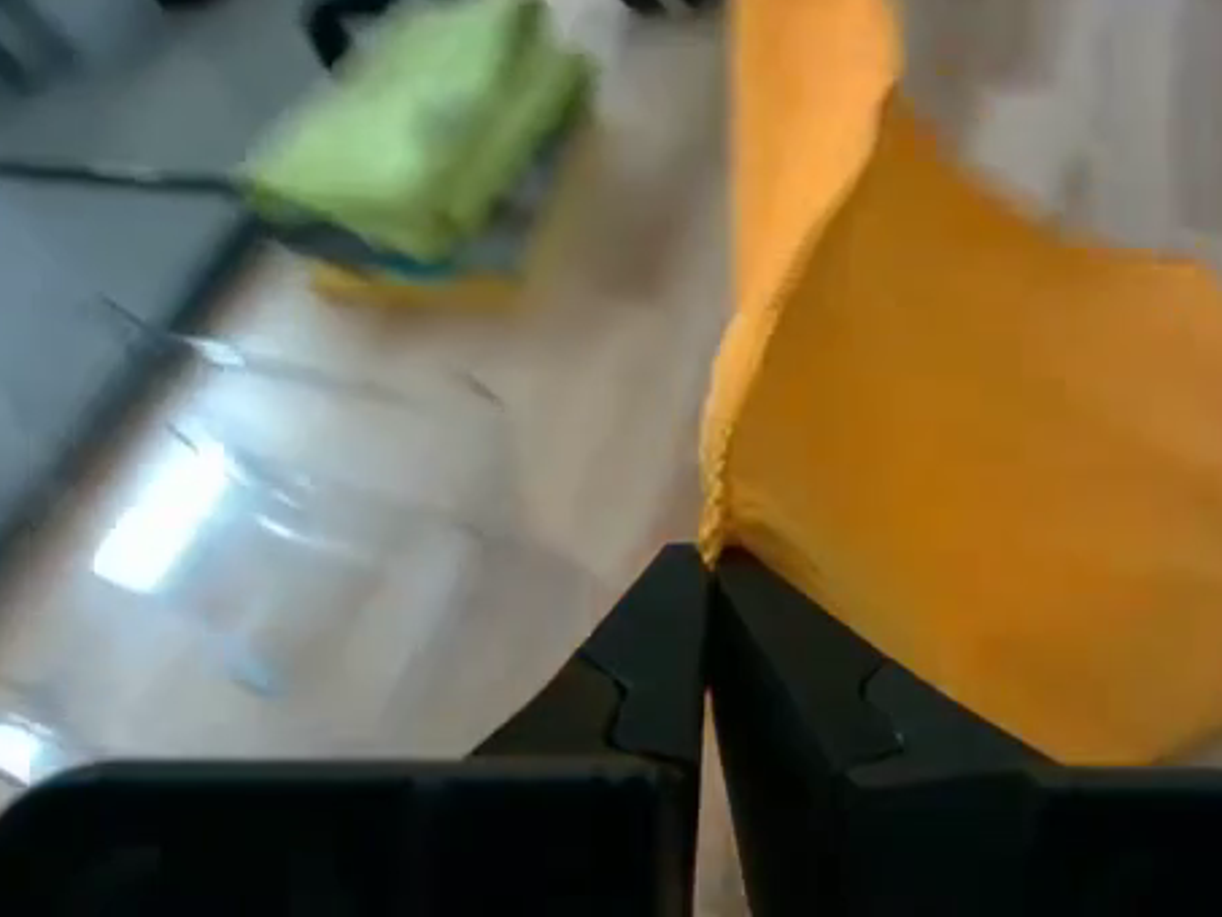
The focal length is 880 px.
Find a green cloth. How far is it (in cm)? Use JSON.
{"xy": [403, 149], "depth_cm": 46.0}
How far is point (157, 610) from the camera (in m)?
0.414
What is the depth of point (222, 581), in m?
0.416
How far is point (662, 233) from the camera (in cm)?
48.2
